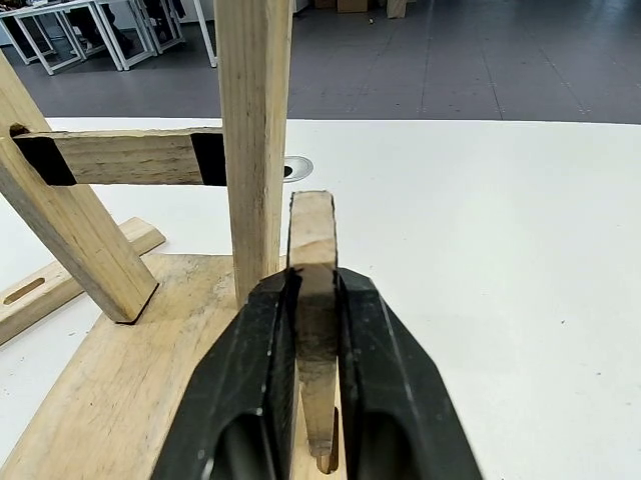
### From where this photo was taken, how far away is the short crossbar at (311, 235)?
roughly 8.6 cm

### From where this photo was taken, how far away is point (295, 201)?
roughly 9.8 cm

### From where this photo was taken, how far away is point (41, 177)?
roughly 15.7 cm

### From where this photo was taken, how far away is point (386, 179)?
roughly 33.4 cm

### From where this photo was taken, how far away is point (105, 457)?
roughly 15.6 cm

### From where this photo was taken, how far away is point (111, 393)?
roughly 18.0 cm

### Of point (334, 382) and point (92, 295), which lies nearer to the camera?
point (334, 382)

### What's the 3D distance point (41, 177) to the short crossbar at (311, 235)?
roughly 16.2 cm

